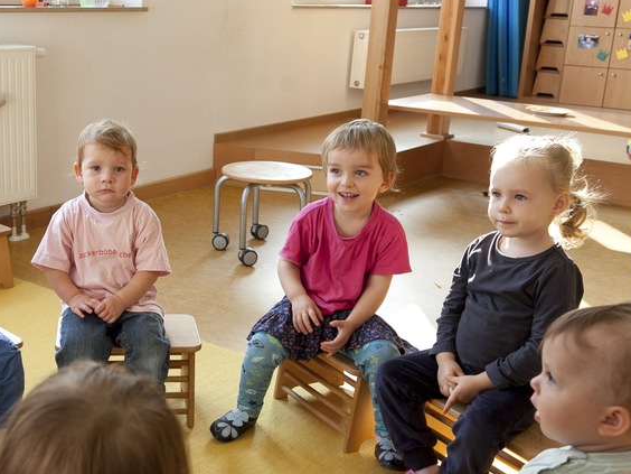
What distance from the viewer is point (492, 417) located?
1.81 m

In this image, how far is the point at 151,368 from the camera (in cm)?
205

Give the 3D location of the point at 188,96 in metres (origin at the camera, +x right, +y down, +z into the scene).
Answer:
(-0.68, -0.75, 4.52)

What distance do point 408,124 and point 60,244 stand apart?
14.5 ft

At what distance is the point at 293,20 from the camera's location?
531 centimetres

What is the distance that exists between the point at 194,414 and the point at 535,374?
88cm

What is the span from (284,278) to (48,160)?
1.94 m

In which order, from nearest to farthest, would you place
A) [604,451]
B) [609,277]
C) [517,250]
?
[604,451] < [517,250] < [609,277]

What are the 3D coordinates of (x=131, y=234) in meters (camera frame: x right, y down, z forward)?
(-0.48, -0.01, 2.17)

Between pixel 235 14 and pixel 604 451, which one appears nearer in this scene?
pixel 604 451

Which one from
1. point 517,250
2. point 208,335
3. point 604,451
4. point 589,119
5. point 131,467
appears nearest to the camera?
point 131,467

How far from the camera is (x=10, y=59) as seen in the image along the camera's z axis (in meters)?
3.31

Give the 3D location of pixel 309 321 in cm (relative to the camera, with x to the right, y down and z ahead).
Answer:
(-2, 22, 221)

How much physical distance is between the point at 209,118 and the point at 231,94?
0.76ft

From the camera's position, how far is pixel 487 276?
200 centimetres

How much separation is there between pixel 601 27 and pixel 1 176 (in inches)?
198

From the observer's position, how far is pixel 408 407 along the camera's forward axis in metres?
2.00

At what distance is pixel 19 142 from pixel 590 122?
2.78 meters

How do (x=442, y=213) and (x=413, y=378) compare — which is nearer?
(x=413, y=378)

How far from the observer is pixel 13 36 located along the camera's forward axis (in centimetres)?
345

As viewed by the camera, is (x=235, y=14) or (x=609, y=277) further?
(x=235, y=14)

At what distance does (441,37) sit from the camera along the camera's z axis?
5.48 meters

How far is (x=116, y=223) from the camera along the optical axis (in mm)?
2157
